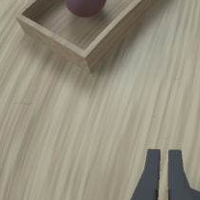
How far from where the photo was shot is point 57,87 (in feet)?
0.637

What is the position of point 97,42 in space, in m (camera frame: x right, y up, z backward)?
(-0.003, 0.046, -0.172)

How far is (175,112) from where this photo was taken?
0.167 m

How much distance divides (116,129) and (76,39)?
98 mm

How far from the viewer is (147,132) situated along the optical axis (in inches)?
6.49

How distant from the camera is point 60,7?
0.755ft

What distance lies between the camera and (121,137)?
167mm

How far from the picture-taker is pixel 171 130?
162 mm

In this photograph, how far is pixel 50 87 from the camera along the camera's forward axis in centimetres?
19.5

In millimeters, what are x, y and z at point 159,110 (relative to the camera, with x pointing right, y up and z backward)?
(47, -9, -170)

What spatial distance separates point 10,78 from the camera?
208 mm

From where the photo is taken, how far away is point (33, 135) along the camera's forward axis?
181mm

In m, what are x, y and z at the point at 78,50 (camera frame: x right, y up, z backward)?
(-0.018, 0.039, -0.172)
